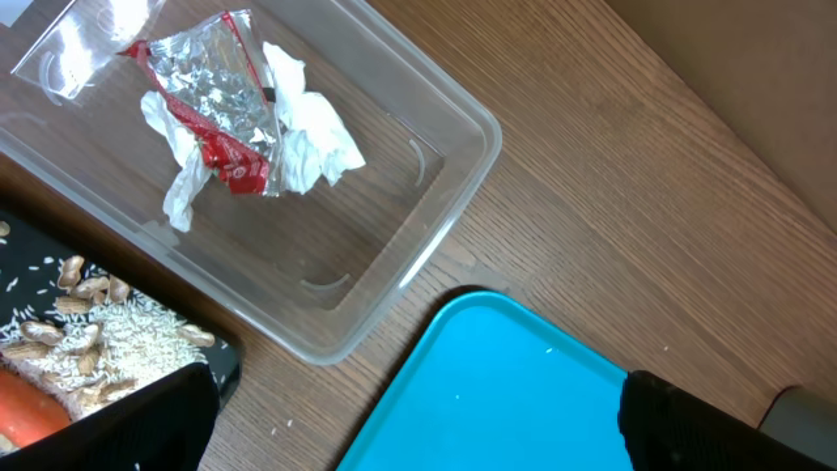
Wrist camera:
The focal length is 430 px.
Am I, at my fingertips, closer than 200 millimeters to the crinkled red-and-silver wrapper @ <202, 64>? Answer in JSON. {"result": false}
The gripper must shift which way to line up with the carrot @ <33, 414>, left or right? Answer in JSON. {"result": "left"}
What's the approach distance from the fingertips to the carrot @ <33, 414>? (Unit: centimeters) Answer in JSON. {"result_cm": 13.1}
